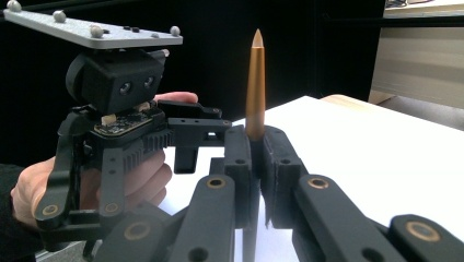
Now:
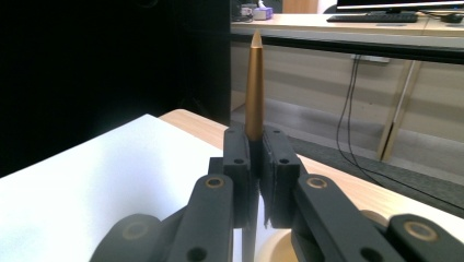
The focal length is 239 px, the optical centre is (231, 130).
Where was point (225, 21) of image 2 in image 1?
[378, 6]
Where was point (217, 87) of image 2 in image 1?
[353, 82]
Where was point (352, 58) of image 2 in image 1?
out of view
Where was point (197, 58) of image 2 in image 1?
[334, 49]
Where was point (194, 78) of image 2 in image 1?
[327, 71]
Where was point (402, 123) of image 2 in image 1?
out of view
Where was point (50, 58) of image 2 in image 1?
[211, 46]
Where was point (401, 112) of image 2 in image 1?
out of view
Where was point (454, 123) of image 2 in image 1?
out of view
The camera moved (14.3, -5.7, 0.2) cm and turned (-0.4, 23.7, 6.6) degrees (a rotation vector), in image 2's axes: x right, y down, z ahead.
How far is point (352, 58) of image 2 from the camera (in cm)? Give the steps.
In image 1: out of view, so can't triangulate
Depth by eye ≈ 124.2 cm
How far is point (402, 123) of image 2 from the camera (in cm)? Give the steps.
In image 1: out of view, so can't triangulate
Depth by eye ≈ 126.0 cm
